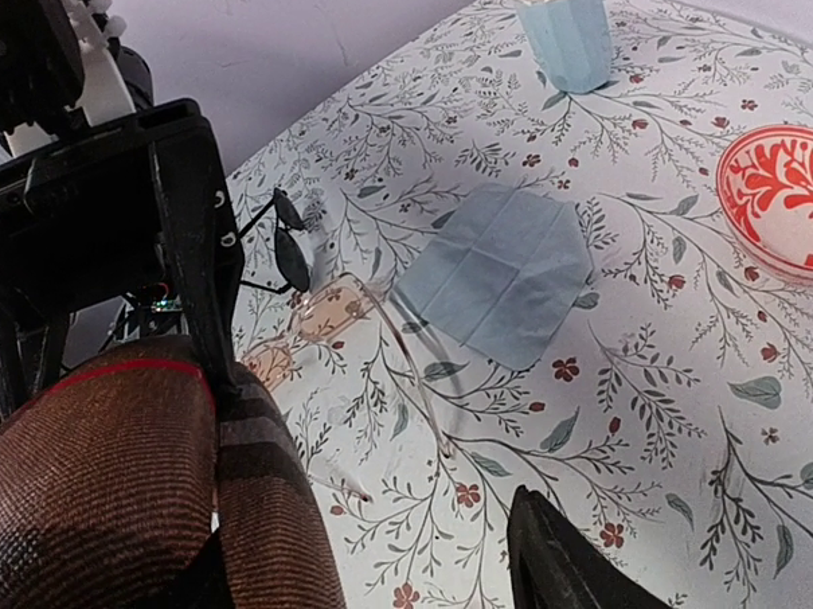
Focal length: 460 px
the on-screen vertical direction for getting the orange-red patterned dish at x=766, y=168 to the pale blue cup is up
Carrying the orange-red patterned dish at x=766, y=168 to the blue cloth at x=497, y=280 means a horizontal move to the left in the frame.
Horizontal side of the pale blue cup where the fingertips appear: left
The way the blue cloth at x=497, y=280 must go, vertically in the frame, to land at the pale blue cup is up.
